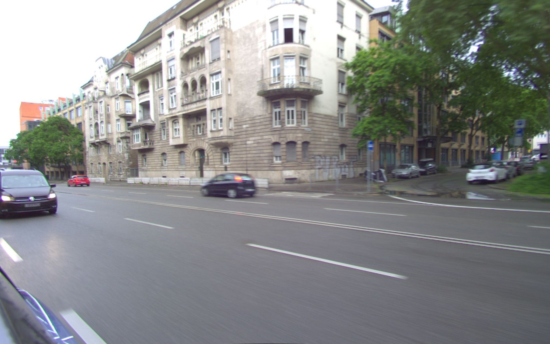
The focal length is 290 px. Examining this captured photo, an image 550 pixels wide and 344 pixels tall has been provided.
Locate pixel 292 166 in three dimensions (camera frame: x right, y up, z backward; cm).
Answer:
(180, 36, -2420)

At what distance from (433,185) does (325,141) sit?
9.57 m

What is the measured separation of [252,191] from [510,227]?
10.5 metres

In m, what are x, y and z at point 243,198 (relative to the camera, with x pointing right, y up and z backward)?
(-1.57, -1.49, -16.21)

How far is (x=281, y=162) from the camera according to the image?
2433cm

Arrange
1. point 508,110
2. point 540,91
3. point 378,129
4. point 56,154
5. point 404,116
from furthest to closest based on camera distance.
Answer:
point 56,154 → point 508,110 → point 540,91 → point 404,116 → point 378,129

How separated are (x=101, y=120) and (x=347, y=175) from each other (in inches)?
1660

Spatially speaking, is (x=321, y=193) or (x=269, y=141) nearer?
(x=321, y=193)

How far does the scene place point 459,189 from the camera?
58.9 ft

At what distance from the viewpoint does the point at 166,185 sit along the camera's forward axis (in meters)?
31.6

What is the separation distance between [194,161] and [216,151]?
4880mm

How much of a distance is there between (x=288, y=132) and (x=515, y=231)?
18508mm

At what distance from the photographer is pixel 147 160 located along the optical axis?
40.0 m

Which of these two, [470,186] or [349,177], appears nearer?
[470,186]

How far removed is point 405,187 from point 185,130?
78.5 feet

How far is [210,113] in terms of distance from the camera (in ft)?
94.8

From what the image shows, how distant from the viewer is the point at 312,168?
25089mm

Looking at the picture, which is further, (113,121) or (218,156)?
(113,121)

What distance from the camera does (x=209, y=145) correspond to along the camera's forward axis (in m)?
30.6

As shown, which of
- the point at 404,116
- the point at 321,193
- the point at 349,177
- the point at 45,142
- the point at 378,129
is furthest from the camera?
the point at 45,142

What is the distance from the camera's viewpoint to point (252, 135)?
26340 mm

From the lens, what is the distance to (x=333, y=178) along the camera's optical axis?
27209mm

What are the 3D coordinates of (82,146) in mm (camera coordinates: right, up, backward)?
(-42894, 5548, -65031)
